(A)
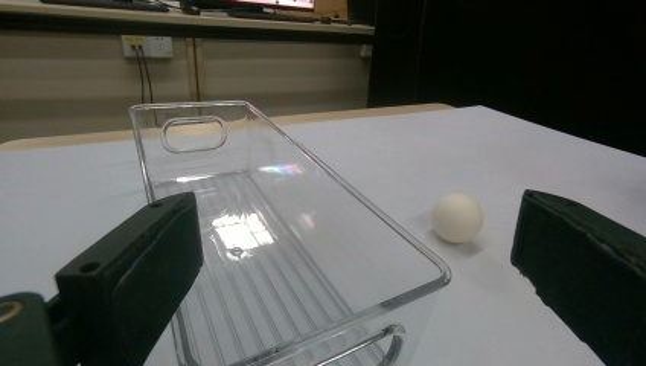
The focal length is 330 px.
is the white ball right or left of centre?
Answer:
right
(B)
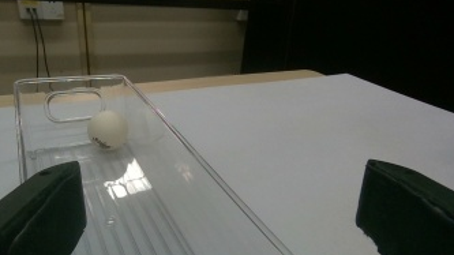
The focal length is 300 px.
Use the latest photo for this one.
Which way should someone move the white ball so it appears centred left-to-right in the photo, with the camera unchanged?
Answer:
right
